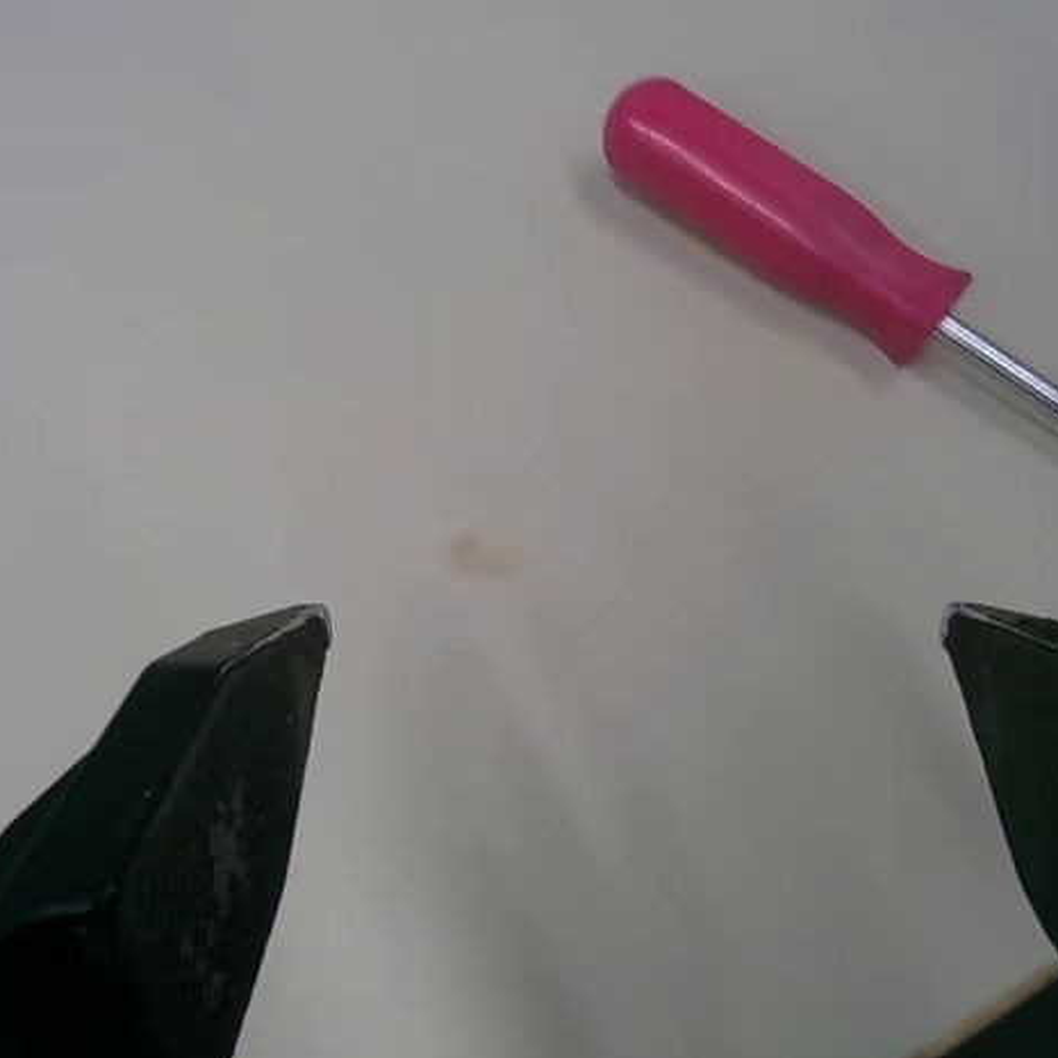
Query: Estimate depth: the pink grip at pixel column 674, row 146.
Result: 19.2 centimeters
